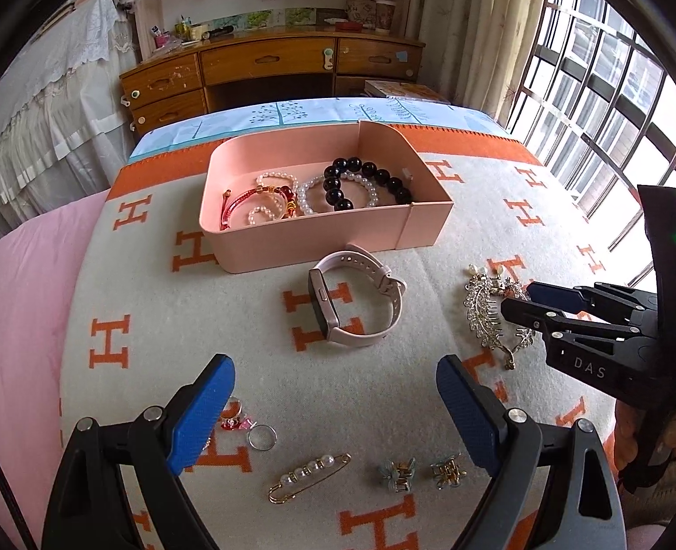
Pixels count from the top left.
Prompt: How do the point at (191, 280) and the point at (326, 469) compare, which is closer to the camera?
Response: The point at (326, 469)

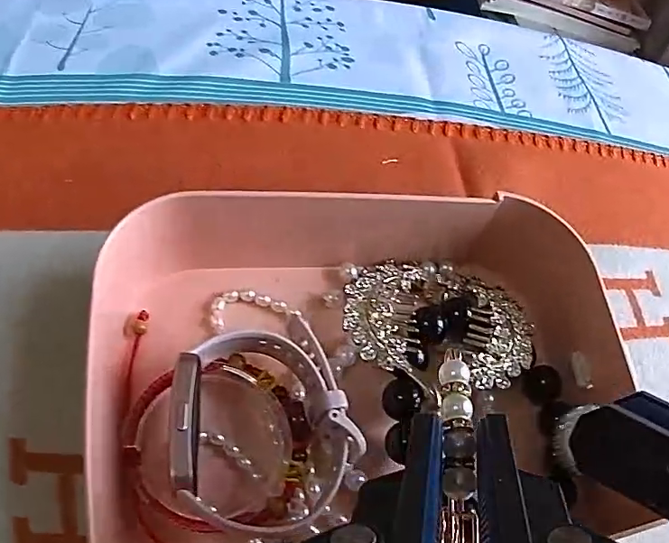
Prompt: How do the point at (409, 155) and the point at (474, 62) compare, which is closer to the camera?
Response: The point at (409, 155)

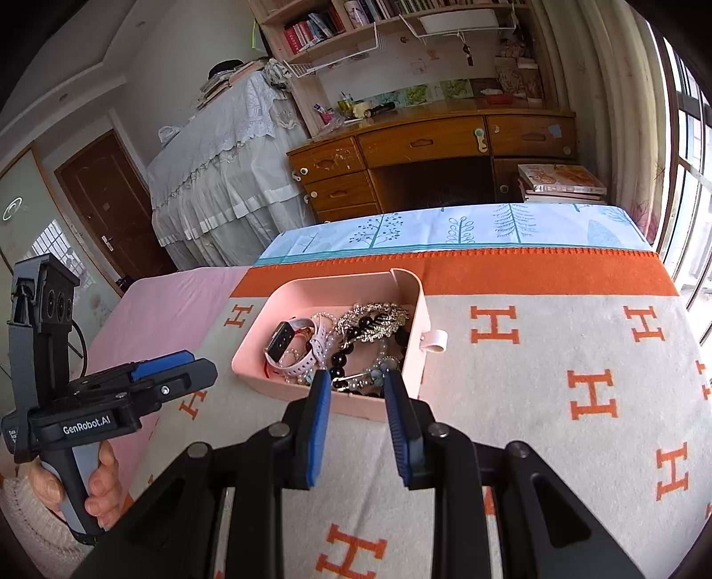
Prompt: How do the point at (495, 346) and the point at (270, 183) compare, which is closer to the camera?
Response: The point at (495, 346)

